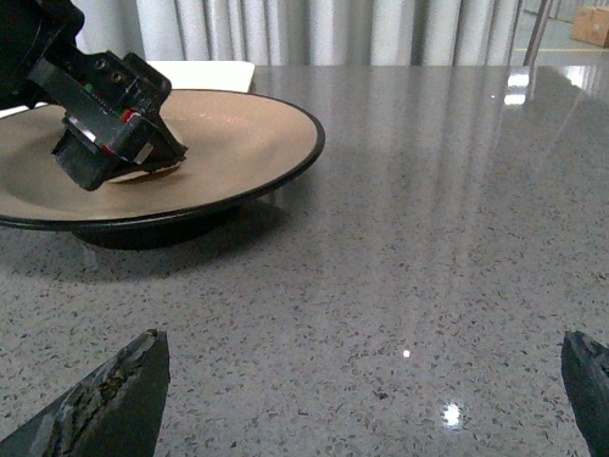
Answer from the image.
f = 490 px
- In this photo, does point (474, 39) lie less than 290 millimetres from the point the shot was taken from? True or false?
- False
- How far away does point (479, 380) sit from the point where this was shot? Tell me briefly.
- The photo places point (479, 380) at a depth of 189 millimetres.
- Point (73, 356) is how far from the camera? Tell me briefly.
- Along the camera's viewing axis, point (73, 356) is 204 millimetres out.
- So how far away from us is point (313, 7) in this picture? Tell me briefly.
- The photo places point (313, 7) at a depth of 691 millimetres.
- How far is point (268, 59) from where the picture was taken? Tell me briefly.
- Along the camera's viewing axis, point (268, 59) is 711 millimetres out.
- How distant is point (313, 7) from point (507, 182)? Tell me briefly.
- Point (507, 182) and point (313, 7) sit about 456 millimetres from each other.
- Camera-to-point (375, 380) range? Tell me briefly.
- By my estimate, point (375, 380) is 190 millimetres from the camera.
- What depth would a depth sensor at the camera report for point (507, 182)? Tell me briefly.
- The distance between the lens and point (507, 182) is 358 millimetres.
